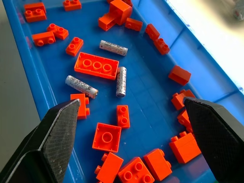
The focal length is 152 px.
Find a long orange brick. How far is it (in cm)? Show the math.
Location: (96, 65)
Endpoints: (76, 61), (117, 71)
Size in pixels = sqrt((117 - 76)^2 + (71 - 61)^2) = 42 px
Real size: about 5.7 cm
Distance from the camera = focal length * real size / size in pixels = 152 * 5.7 / 42 = 20.6 cm
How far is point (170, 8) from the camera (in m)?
0.23
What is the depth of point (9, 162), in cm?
5.3
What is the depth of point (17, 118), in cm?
17.4
